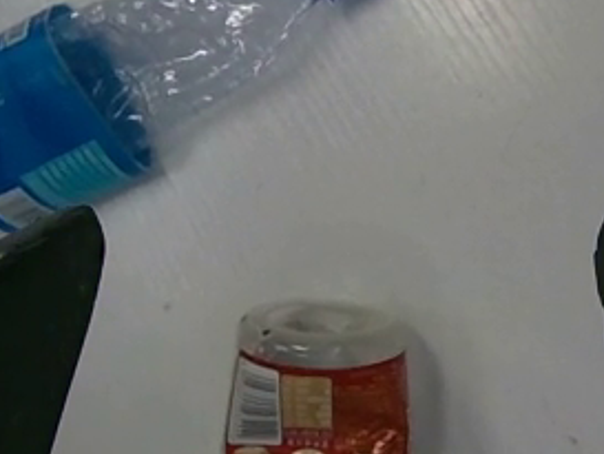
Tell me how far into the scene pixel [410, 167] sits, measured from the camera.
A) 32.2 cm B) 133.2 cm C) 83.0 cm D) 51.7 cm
A

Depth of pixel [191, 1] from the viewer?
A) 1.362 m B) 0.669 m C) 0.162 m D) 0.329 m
D

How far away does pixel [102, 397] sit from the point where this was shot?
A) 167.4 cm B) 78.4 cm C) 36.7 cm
C

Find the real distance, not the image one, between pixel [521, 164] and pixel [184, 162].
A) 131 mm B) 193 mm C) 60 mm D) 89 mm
A

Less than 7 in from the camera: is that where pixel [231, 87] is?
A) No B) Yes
A

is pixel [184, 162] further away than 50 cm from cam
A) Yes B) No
B

